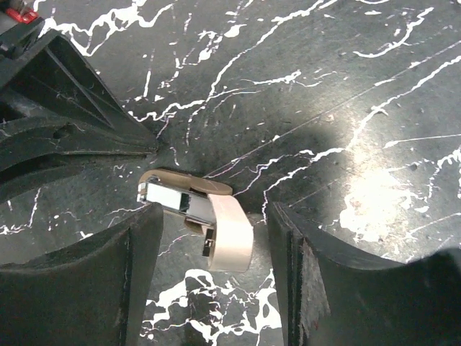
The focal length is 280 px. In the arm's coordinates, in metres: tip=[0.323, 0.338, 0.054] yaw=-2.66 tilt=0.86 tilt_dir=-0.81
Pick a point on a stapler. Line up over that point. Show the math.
Stapler: at (193, 206)
Spot straight below the gripper: (215, 207)
Error right in the image ≈ -0.014 m
Error up in the image ≈ -0.001 m
Image right, in the arm's axes = (cos(yaw), sin(yaw)) = (cos(-2.66), sin(-2.66)) = (-0.886, -0.463)
Image up, in the arm's axes = (-sin(yaw), cos(yaw)) = (0.463, -0.886)
Move = error right × image right + error up × image up = -0.014 × (-0.886, -0.463) + (-0.001) × (0.463, -0.886) = (0.012, 0.007) m
Target = tip + move = (0.323, 0.338) + (0.012, 0.007) = (0.335, 0.345) m
Length of the move = √(0.012² + 0.007²) = 0.014 m
Lined up before the move (within 0.02 m)? 0.014 < 0.02, so yes
